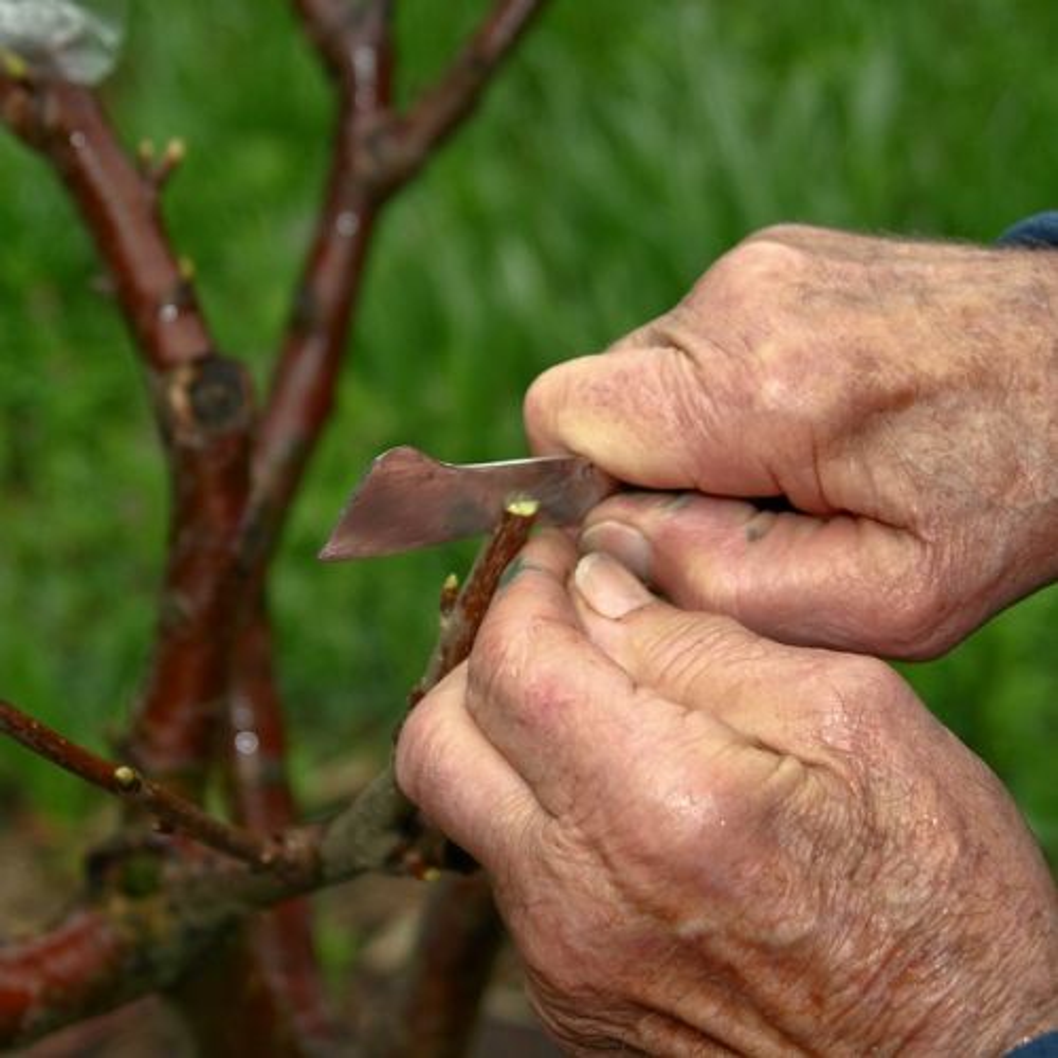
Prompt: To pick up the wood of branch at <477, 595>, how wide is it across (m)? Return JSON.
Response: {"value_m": 0.009}

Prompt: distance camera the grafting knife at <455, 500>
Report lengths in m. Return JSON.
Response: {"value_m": 0.532}

